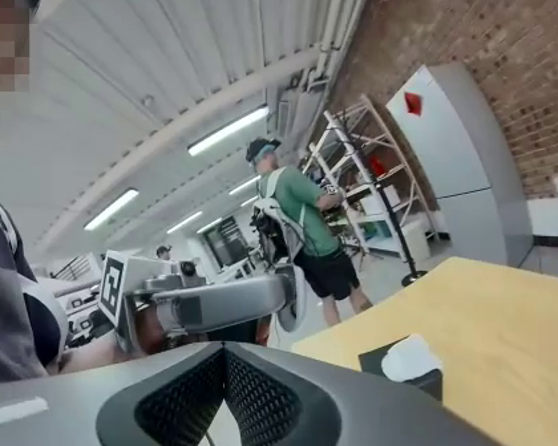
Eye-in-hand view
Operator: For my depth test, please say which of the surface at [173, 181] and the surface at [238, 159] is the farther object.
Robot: the surface at [238, 159]
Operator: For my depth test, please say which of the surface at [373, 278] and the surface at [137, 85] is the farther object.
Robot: the surface at [373, 278]
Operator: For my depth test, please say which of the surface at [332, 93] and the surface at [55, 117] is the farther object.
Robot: the surface at [332, 93]
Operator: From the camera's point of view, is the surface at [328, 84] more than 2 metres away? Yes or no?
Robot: yes
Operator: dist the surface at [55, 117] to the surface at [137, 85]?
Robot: 0.82 metres
